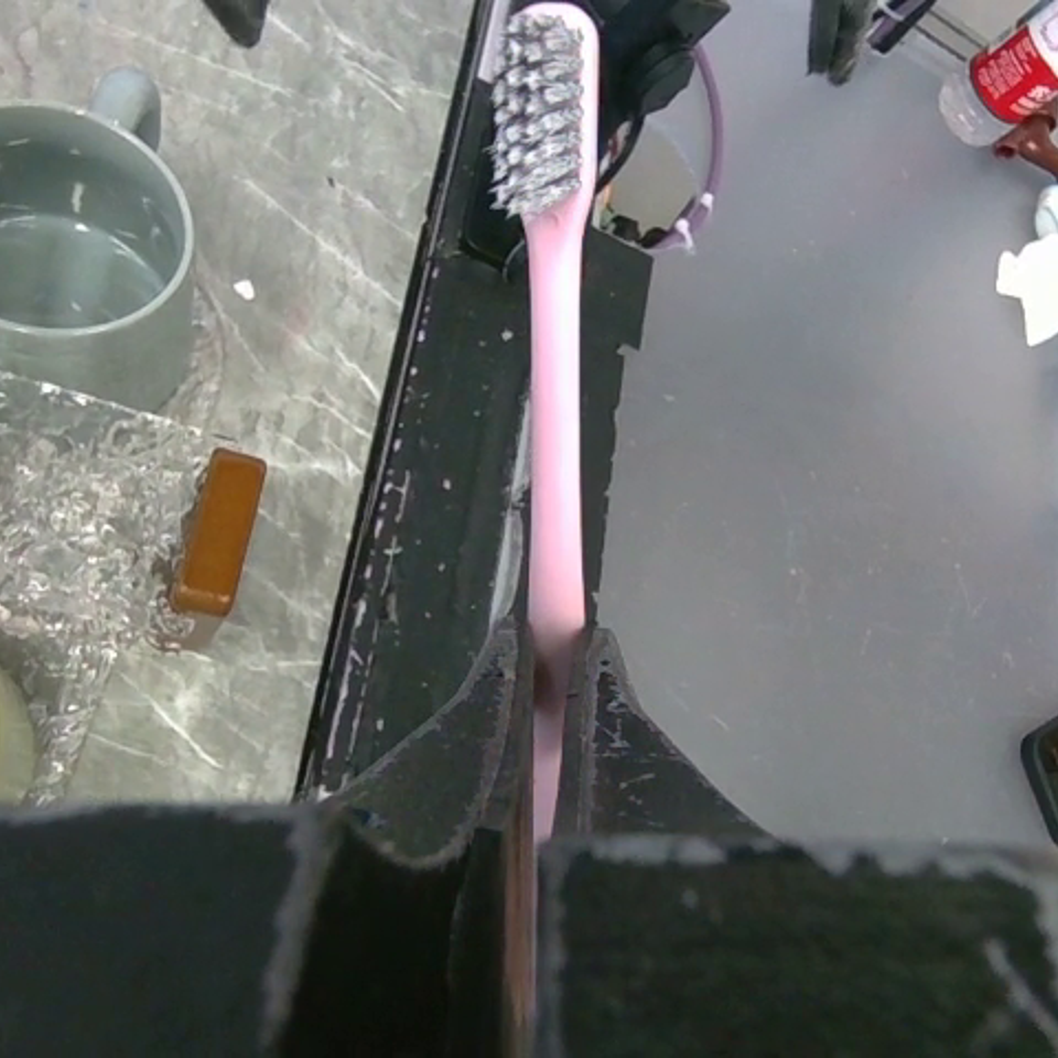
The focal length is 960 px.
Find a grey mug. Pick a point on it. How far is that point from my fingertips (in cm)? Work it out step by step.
Where the fingertips would meet: pixel (566, 647), depth ≈ 14.9 cm
Grey mug: pixel (60, 219), depth ≈ 39.5 cm
Forward = object depth - fingertip depth = 39.5 - 14.9 = 24.6 cm
Right of the fingertips ≈ -22.2 cm
Down from the fingertips ≈ -15.0 cm
Straight-line distance = √(forward² + right² + down²) = √(24.6² + (-22.2)² + (-15.0)²) = 36.4 cm
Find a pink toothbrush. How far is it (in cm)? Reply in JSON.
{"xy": [541, 93], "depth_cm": 10.8}
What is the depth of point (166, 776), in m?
0.368
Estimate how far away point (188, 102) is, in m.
0.451
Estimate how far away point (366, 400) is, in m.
0.453
